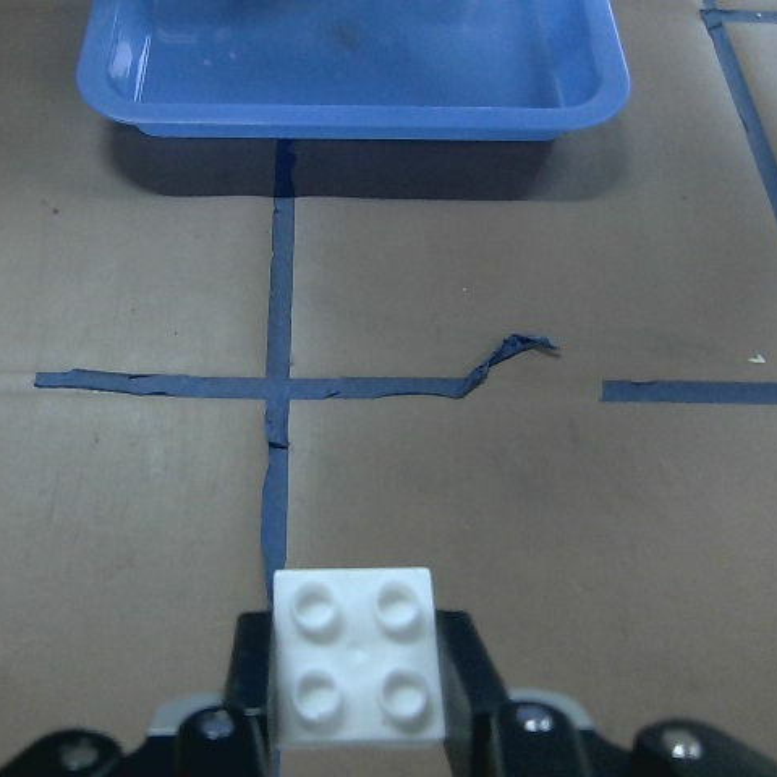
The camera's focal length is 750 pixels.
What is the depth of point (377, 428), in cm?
30.5
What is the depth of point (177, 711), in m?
0.254
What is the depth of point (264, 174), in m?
0.370
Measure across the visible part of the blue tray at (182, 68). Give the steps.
Physical size: about 26.2 cm
Opposite edges: (80, 70), (625, 70)
Size in pixels = 625 - 80 = 545 px
